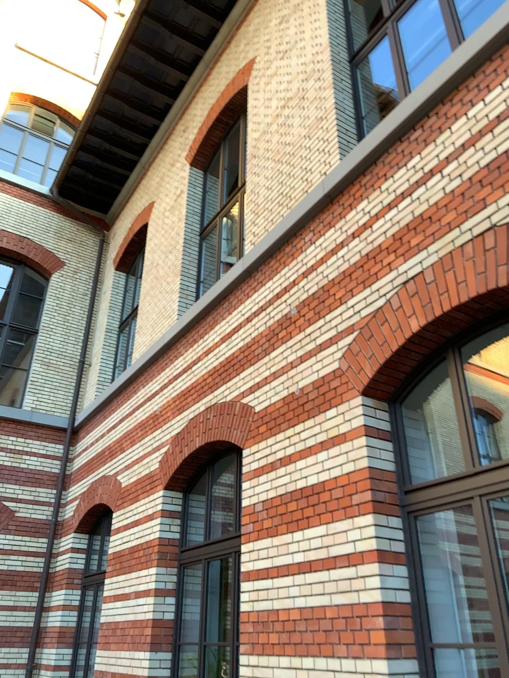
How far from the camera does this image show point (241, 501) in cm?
479

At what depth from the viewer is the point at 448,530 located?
3.57m

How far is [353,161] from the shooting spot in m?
4.55

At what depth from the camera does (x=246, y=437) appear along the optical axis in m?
4.97

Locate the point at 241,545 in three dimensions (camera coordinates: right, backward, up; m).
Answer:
(-0.11, -4.62, -1.69)

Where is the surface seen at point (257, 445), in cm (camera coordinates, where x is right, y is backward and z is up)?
(2, -484, -91)

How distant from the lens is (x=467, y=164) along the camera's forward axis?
11.8ft

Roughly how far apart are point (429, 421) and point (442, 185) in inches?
65.4

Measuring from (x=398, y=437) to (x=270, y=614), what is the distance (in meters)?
1.62

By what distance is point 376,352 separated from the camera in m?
3.86

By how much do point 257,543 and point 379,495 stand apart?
132 centimetres

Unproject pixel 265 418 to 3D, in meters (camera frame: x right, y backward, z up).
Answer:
(0.09, -4.86, -0.69)

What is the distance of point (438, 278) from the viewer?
11.7 feet

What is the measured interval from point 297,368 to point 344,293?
0.75m

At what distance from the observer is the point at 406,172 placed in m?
4.08

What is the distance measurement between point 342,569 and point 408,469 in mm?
794

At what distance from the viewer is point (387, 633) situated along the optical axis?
3.22m

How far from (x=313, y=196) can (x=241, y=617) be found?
351 cm
